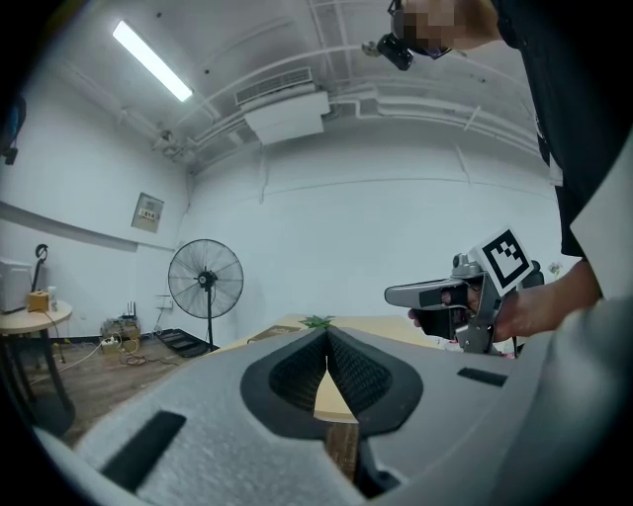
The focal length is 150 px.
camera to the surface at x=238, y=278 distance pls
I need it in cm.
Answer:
130.7cm
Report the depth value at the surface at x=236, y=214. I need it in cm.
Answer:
183.1cm
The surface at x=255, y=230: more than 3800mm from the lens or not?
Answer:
no
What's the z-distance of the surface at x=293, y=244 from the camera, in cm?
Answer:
157.4cm
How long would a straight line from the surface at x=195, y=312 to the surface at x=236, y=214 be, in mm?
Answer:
1294mm
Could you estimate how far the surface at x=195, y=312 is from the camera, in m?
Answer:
1.189m
